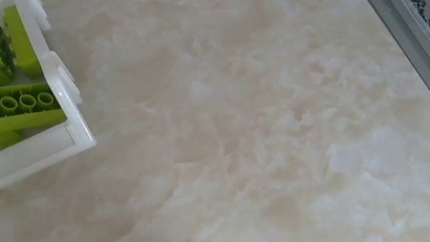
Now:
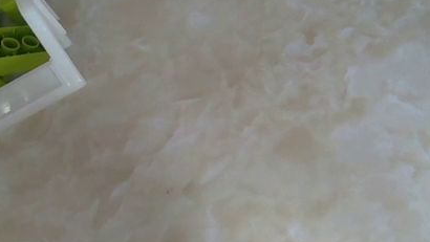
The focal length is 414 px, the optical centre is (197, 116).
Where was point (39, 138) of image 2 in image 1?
[45, 189]
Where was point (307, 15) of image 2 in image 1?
[297, 93]
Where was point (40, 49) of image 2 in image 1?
[54, 107]
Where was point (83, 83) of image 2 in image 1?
[94, 142]
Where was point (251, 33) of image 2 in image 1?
[247, 105]
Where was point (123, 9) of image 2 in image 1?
[131, 72]
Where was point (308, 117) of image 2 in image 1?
[294, 187]
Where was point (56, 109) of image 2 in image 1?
[63, 162]
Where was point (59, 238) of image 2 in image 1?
out of view
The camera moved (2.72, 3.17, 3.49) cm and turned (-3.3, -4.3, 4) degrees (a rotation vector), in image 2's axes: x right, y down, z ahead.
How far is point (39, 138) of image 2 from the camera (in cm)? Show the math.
Match in image 1: (45, 189)
Lens distortion: small
With the camera's turn undone = (45, 189) rotated by (3.3, 4.3, -4) degrees = (85, 172)
Shift in x = 85 − 39 = 46 px
Pixels from centre = 85 − 197 = -112 px
Depth = (focal length × move right − pixels from centre × move ahead) ÷ shift = (414 × 2.72 − (-112) × 3.49) ÷ 46 = (1126.08 − (-390.88)) ÷ 46 = 1516.96 ÷ 46 = 33.0 cm
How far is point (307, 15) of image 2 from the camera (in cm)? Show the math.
Match in image 1: (297, 93)
Lens distortion: small
With the camera's turn undone = (297, 93) rotated by (3.3, 4.3, -4) degrees = (328, 60)
Shift in y = 60 − 15 = 45 px
Pixels from centre = 60 − 116 = -56 px
Depth = (focal length × move down − pixels from centre × move ahead) ÷ shift = (414 × 3.17 − (-56) × 3.49) ÷ 45 = (1312.38 − (-195.44)) ÷ 45 = 1507.82 ÷ 45 = 33.5 cm
